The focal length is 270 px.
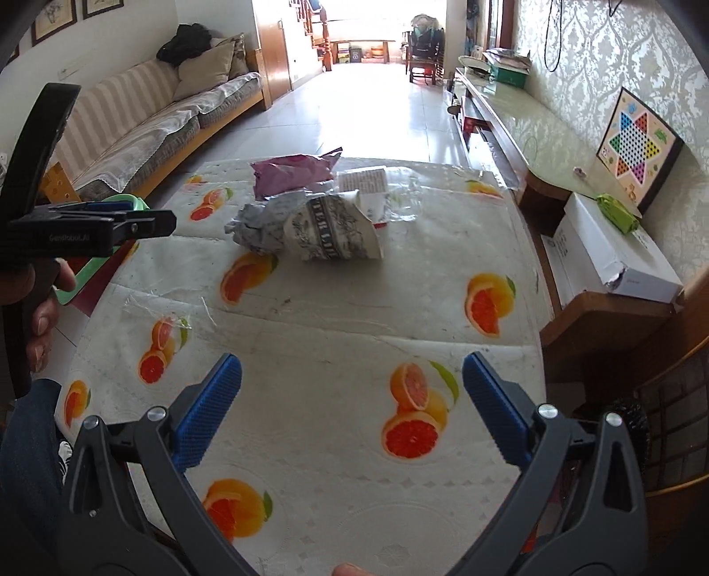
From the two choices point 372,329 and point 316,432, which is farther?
point 372,329

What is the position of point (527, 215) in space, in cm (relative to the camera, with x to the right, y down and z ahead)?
(45.0, -16.1, 58.3)

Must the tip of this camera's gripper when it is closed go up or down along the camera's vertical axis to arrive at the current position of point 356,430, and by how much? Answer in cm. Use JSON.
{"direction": "down", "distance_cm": 7.4}

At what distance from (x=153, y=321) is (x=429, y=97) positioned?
262.2cm

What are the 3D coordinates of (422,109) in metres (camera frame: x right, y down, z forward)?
(0.540, -1.315, 1.785)

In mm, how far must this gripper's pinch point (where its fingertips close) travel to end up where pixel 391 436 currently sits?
93

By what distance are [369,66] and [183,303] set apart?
4.282 meters

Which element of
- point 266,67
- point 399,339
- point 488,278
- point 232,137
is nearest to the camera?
point 399,339

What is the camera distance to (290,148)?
140.2cm

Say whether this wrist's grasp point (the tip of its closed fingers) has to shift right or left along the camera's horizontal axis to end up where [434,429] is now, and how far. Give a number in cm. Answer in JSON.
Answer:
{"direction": "right", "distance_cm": 5.9}

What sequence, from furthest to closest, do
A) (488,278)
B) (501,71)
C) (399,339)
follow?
(501,71) > (488,278) > (399,339)

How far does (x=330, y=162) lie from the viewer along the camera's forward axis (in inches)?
13.90

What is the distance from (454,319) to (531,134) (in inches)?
29.81

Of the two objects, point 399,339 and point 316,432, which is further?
point 399,339

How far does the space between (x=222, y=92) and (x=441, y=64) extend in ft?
7.543

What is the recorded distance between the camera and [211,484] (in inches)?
5.72

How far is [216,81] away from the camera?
1395 mm

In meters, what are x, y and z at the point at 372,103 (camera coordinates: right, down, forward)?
(0.155, -1.407, 1.875)

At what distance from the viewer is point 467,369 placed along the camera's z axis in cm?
10.3

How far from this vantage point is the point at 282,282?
0.264 meters

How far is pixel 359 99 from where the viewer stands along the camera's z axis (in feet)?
6.378

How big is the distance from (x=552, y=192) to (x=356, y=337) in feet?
1.809

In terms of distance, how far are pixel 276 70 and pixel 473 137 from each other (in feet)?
6.694

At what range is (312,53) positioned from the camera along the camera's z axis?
2.586m

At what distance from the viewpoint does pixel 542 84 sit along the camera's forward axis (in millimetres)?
873

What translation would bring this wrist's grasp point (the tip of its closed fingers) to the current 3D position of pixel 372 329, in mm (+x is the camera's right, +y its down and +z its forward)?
(15, 7, 98)

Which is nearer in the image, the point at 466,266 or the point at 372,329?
the point at 372,329
